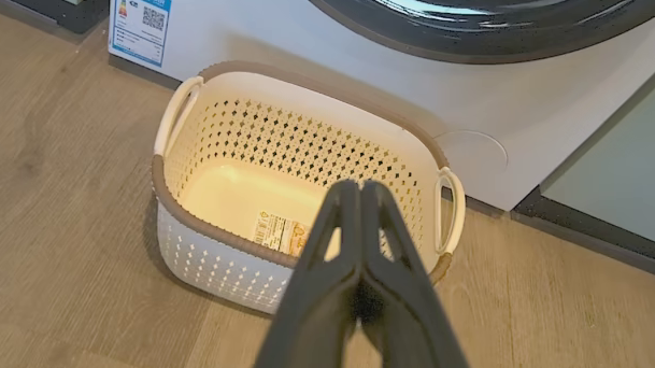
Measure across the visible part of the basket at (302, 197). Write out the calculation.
True span ≈ 25.1 cm
Endpoints: (261, 310), (340, 99)
Apparent span = √((340 − 261)² + (310 − 99)²) = 225 px
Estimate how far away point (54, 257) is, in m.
0.53
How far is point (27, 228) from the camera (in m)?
0.54
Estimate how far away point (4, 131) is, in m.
0.60
